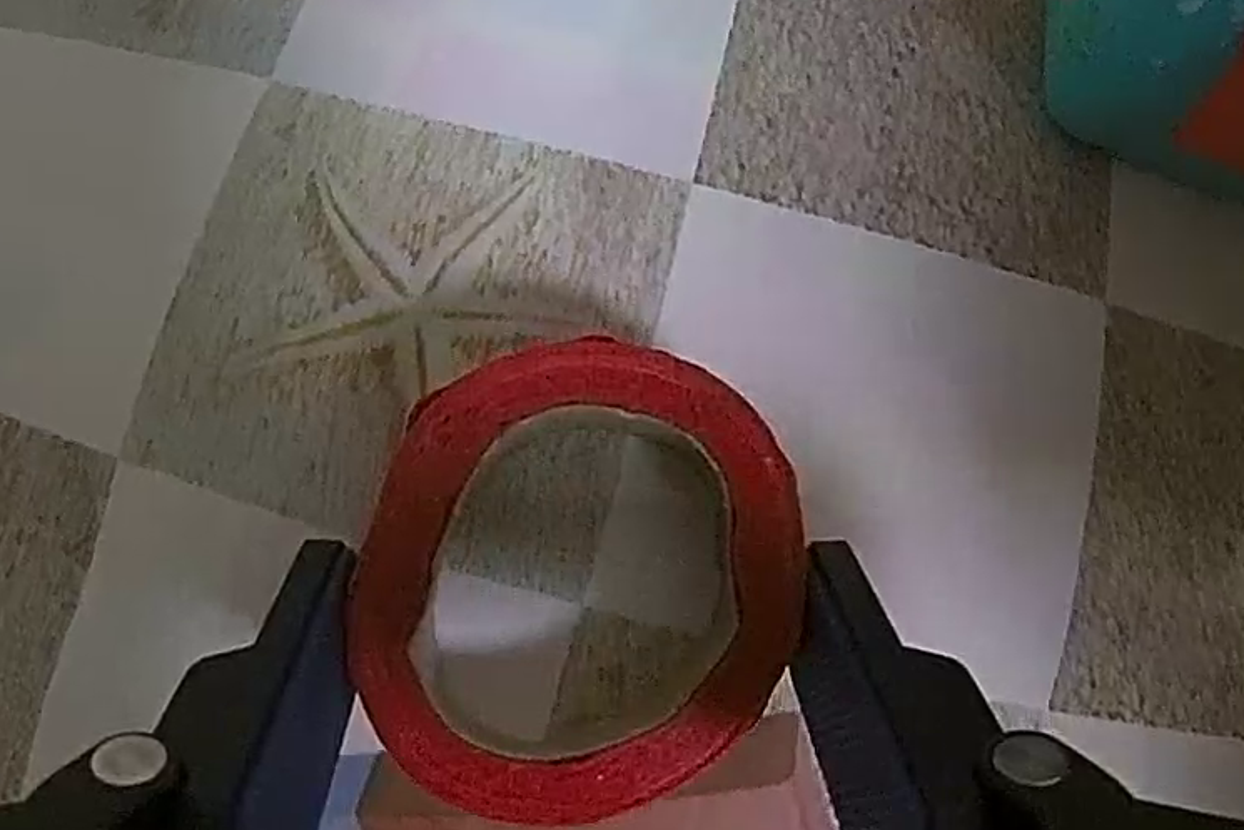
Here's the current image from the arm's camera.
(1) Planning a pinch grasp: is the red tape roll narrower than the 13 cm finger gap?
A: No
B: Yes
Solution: B
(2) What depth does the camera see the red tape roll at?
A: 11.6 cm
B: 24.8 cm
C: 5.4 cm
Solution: A
